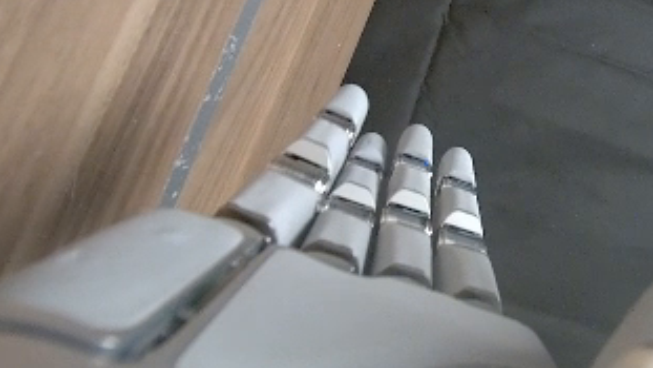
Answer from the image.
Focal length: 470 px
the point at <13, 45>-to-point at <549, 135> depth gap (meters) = 0.340
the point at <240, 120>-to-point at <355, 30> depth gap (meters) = 0.174
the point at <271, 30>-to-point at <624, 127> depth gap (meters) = 0.169
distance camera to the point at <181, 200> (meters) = 0.299
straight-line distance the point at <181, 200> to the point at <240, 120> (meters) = 0.061
